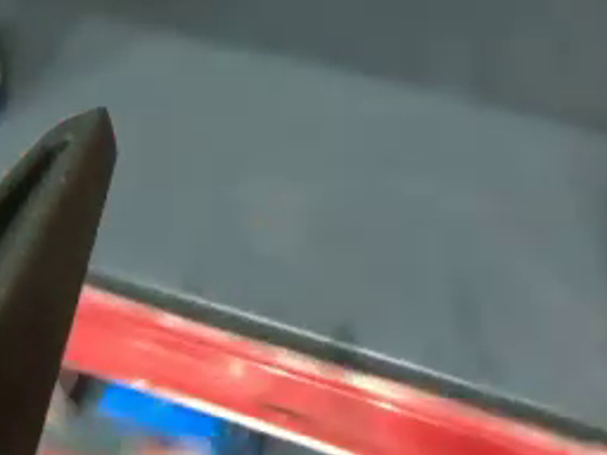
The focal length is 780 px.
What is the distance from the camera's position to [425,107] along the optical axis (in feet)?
1.200

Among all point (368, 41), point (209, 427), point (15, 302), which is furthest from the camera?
point (209, 427)

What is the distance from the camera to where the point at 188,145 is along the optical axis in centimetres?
36.5

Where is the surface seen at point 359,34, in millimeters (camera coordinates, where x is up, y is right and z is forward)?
(100, 29, 393)

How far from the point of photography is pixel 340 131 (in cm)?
36.2

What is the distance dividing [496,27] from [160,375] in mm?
235

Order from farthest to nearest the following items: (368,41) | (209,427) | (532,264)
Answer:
(209,427), (368,41), (532,264)

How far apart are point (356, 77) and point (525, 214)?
10.8cm

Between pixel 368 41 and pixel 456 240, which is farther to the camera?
pixel 368 41

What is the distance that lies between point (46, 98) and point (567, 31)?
264mm

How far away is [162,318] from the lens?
323 millimetres

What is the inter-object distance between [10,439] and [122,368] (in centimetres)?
26.1

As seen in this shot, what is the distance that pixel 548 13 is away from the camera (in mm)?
391

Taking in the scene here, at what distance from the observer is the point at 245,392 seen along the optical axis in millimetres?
325

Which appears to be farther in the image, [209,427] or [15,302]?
[209,427]

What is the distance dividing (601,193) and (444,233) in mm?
73

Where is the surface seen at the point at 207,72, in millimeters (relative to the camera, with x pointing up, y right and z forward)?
(78, -48, 388)

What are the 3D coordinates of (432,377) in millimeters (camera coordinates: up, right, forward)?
(-57, 50, 302)

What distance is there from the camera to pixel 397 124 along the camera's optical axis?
36.2 centimetres

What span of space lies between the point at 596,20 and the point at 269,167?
0.187 meters

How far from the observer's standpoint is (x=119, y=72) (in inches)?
15.43

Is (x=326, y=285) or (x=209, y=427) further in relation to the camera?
(x=209, y=427)

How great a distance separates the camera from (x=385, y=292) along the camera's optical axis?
1.052 feet
